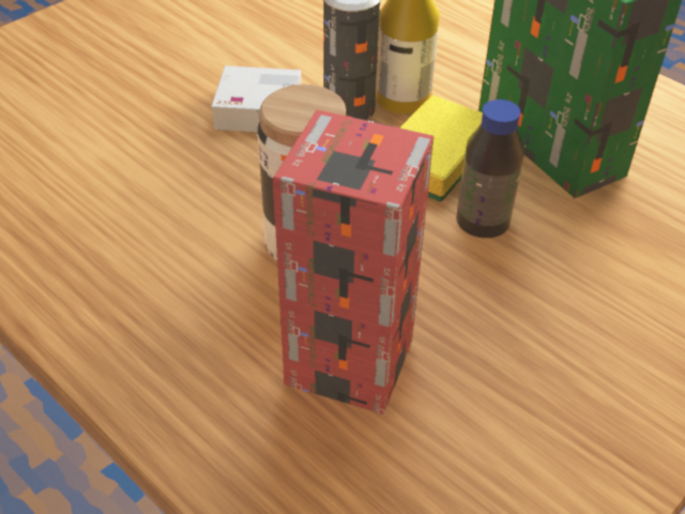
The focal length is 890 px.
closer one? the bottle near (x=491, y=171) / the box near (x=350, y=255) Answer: The box.
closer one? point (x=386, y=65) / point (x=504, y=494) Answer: Point (x=504, y=494).
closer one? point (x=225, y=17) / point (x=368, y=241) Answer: Point (x=368, y=241).
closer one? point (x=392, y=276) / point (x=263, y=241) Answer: Point (x=392, y=276).
